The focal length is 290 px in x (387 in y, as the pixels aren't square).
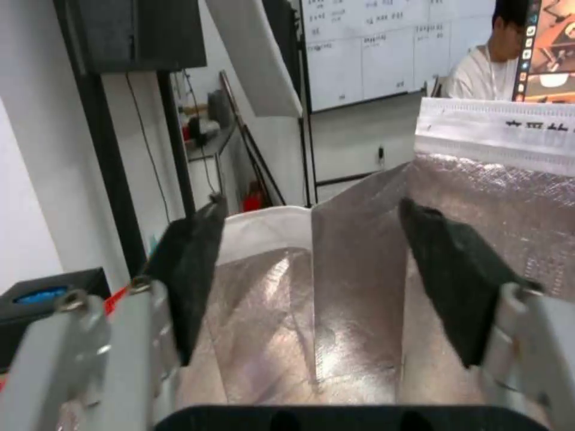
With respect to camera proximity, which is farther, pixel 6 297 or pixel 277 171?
pixel 277 171

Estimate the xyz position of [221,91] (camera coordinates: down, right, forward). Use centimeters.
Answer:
(-81.5, -60.6, 255.8)

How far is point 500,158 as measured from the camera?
0.185 meters

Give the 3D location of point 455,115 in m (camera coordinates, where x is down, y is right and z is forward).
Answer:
(-0.052, 0.116, 0.202)

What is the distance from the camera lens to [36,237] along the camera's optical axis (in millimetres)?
644

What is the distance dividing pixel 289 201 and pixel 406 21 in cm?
159.2

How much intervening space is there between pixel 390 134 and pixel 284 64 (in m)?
1.626

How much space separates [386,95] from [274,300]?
104.10 inches

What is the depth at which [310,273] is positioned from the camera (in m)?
0.270

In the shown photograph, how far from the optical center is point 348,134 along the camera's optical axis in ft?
9.201

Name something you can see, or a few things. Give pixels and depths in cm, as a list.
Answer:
- black tissue box [42, 297]: 60.4 cm

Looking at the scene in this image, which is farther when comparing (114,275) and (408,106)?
(408,106)

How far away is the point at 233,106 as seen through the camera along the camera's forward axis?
8.702 ft

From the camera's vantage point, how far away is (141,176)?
1061 mm

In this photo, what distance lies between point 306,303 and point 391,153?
2832 millimetres

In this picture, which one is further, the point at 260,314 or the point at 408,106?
the point at 408,106

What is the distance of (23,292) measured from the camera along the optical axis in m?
0.620

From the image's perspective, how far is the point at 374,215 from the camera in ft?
0.834
